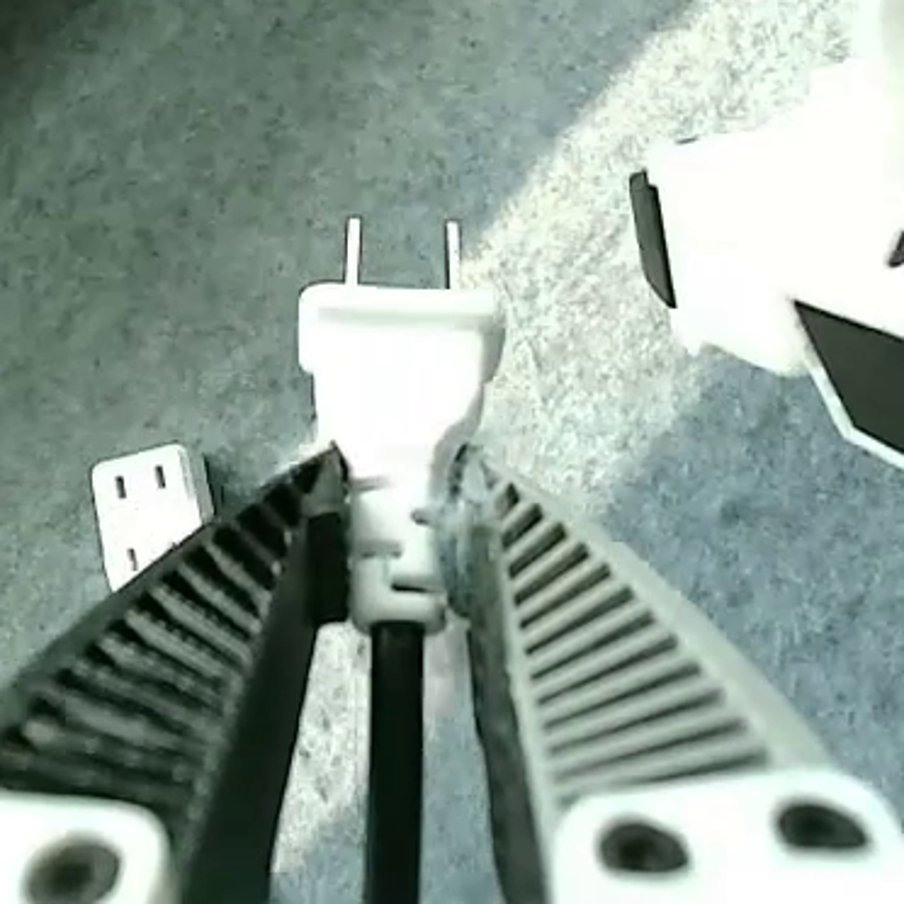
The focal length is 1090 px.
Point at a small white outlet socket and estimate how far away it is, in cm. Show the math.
Location: (149, 506)
Edges: (98, 525), (212, 502)
Apparent size = √((212 − 98)² + (525 − 502)²) = 116 px
Actual size ≈ 3.3 cm
Distance from the camera = focal length × actual size ÷ apparent size = 1090 × 3.3 ÷ 116 = 31.0 cm
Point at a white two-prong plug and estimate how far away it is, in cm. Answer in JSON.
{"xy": [399, 356], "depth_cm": 13.4}
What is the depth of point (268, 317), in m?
0.354
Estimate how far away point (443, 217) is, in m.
0.358
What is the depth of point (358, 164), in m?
0.368
